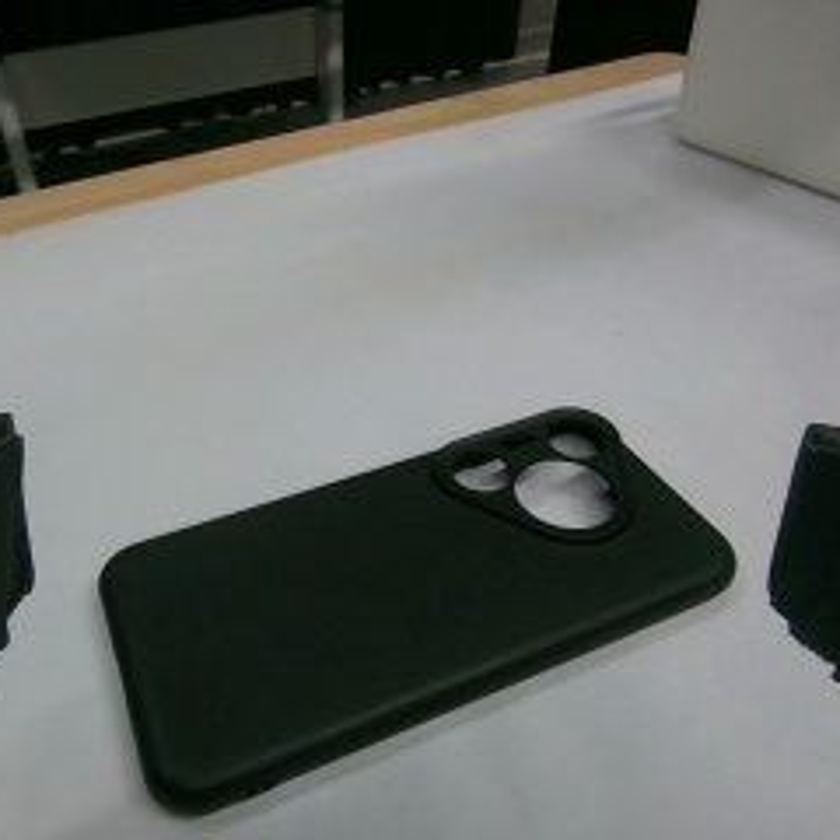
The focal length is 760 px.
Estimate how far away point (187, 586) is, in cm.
20.1
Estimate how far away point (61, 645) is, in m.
0.200
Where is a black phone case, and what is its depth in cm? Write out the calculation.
Position in the image: (320, 617)
Opposite edges: (128, 694), (672, 490)
Size in the image = sqrt((672 - 128)**2 + (694 - 490)**2) = 581 px
Real size ~ 16.1 cm
Distance from the camera = focal length * real size / size in the image = 760 * 16.1 / 581 = 21.1 cm
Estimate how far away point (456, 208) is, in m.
0.399
